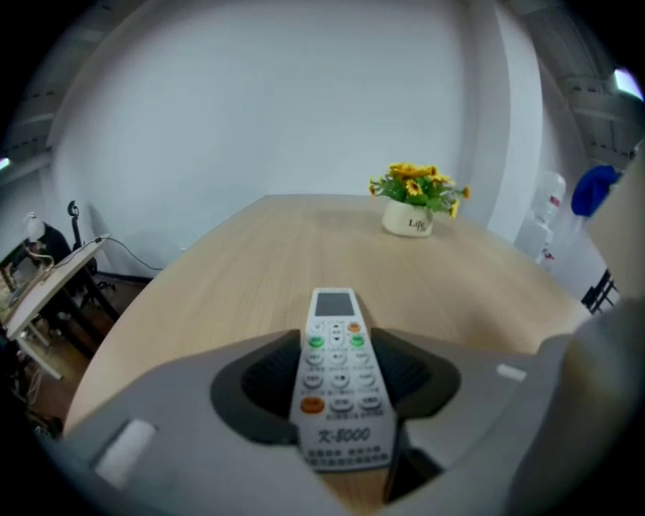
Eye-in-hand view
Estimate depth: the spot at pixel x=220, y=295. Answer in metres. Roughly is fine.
0.17m
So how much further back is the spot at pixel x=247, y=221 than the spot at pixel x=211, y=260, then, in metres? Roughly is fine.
0.16m
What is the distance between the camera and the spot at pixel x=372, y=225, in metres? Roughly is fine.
0.38m
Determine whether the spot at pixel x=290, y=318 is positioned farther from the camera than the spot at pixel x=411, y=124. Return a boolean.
false
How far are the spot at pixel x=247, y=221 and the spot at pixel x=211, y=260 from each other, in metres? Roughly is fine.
0.20m
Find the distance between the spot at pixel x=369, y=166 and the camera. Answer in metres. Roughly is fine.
0.69m
